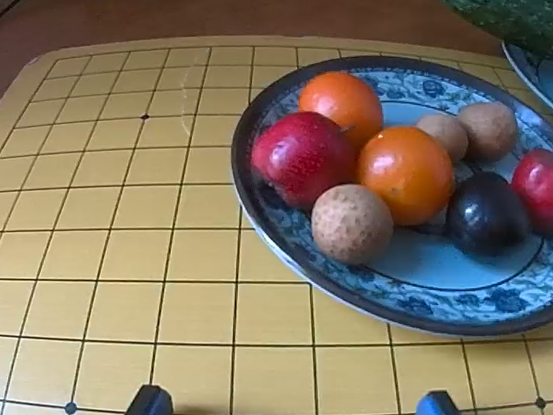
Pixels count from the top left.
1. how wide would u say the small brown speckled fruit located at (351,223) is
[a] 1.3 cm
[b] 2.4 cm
[b] 2.4 cm
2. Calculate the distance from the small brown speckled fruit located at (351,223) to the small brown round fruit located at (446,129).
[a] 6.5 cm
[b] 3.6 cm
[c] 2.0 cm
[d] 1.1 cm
[a] 6.5 cm
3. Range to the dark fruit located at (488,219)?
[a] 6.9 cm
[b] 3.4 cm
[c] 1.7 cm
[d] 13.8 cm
[d] 13.8 cm
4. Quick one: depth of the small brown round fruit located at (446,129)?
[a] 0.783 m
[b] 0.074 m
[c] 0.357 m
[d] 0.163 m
[d] 0.163 m
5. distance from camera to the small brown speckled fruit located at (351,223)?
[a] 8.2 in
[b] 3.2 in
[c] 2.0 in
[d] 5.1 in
[d] 5.1 in
